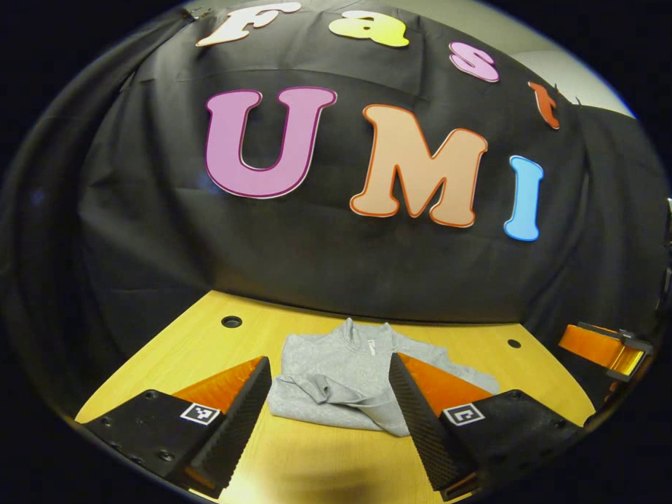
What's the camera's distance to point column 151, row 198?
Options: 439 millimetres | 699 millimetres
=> 439 millimetres
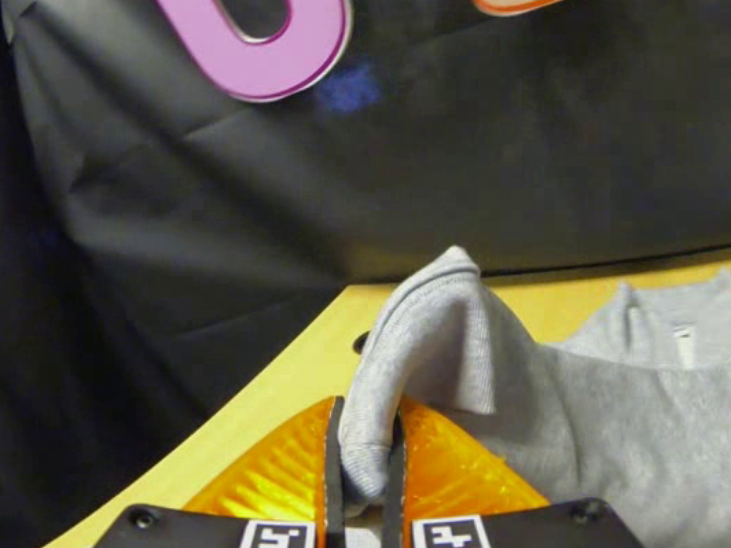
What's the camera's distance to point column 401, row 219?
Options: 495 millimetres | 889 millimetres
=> 495 millimetres
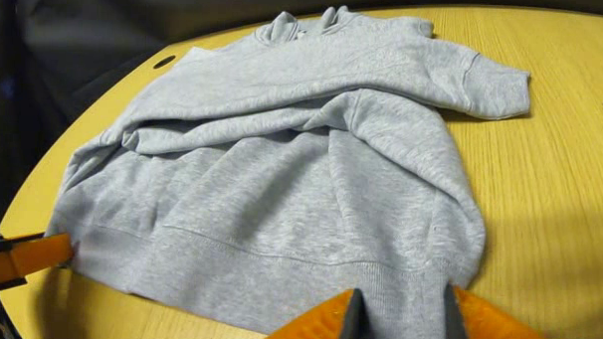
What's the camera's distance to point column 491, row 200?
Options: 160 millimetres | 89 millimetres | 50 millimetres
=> 160 millimetres
